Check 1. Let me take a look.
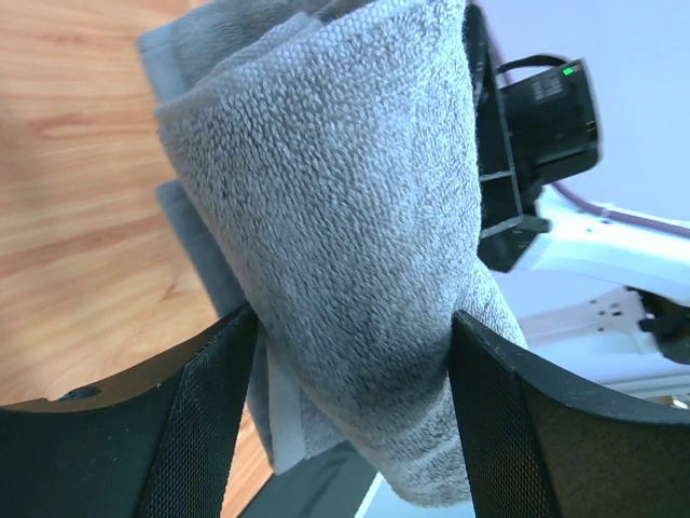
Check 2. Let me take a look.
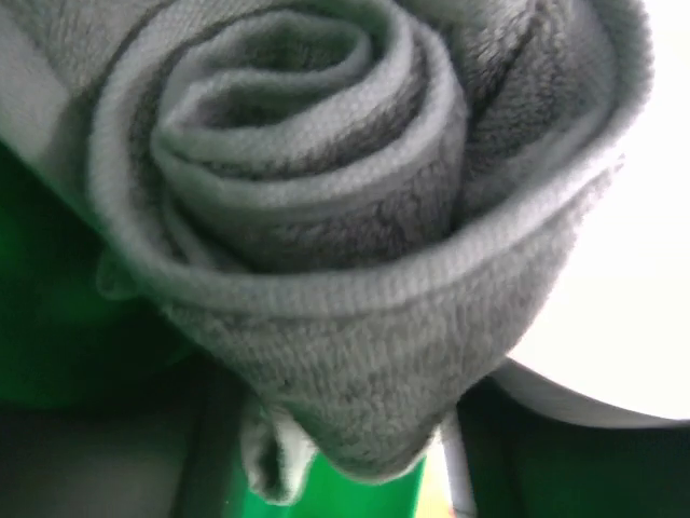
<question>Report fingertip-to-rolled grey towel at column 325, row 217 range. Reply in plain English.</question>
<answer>Distance from the fingertips to the rolled grey towel at column 325, row 217: 91 millimeters.</answer>
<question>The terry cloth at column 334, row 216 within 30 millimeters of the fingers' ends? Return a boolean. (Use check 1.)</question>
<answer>False</answer>
